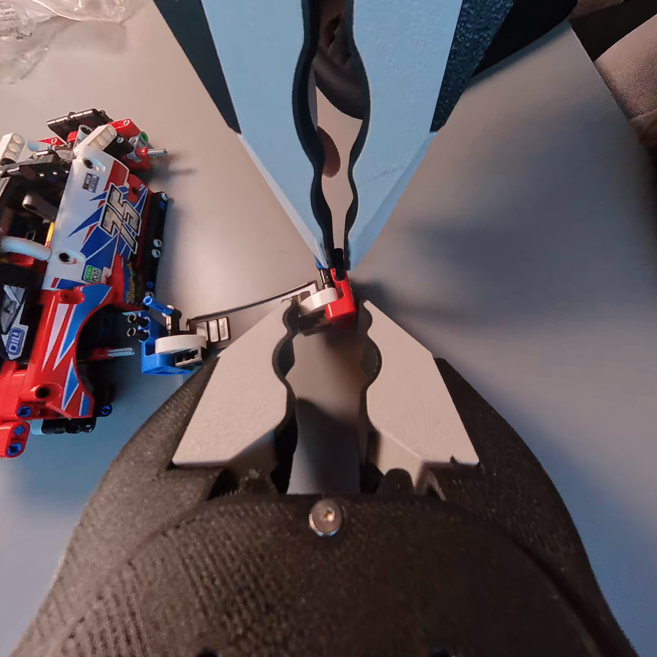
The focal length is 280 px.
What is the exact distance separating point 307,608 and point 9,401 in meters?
0.17

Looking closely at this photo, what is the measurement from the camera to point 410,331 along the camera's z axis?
0.15 m

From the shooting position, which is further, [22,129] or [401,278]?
[22,129]

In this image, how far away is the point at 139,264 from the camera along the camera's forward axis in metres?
0.19

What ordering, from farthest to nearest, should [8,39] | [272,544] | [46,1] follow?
1. [8,39]
2. [46,1]
3. [272,544]

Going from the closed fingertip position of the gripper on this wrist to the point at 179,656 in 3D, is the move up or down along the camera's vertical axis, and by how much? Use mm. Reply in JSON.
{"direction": "down", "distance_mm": 58}

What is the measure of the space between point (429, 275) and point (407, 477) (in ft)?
0.40

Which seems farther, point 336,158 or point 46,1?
point 46,1

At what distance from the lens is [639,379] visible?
4.88 inches

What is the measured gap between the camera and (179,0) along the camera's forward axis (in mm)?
67

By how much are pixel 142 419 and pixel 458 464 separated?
0.17 m

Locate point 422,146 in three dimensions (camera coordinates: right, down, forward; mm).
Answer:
(29, -56, 85)

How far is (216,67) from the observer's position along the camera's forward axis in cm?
7.6

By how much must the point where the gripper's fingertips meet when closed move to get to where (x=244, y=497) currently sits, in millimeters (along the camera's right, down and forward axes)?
(-16, 47, -100)

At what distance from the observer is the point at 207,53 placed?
74 mm

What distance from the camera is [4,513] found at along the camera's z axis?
0.535 ft

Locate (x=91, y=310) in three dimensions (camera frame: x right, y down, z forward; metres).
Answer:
(-0.126, -0.010, 0.146)

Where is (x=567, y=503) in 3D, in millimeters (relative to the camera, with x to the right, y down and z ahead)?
(101, 74, 117)

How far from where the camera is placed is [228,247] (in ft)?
0.61

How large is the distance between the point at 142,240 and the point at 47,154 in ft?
0.21

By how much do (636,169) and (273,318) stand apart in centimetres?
21.0

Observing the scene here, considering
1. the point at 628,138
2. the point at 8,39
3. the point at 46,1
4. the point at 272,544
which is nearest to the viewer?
the point at 272,544

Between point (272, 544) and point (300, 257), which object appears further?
point (300, 257)

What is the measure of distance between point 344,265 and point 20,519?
0.774 feet

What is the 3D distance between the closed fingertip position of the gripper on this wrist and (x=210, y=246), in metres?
0.10

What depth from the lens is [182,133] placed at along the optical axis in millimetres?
228

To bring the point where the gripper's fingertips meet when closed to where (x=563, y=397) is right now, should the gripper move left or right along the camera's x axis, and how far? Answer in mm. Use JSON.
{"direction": "right", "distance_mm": 109}
